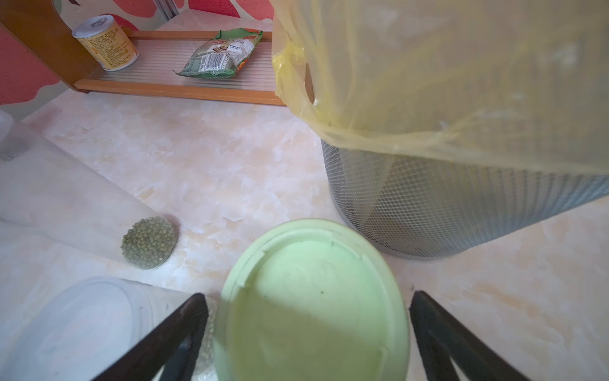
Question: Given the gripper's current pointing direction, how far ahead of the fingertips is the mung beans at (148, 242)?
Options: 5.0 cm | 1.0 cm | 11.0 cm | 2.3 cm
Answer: 11.0 cm

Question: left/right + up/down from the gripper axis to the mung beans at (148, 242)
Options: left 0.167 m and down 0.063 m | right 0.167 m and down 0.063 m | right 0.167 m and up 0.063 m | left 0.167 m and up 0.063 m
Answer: left 0.167 m and down 0.063 m

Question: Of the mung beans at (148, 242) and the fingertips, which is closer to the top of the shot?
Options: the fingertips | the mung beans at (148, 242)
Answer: the mung beans at (148, 242)

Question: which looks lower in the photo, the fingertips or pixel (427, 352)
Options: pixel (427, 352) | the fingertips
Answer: pixel (427, 352)

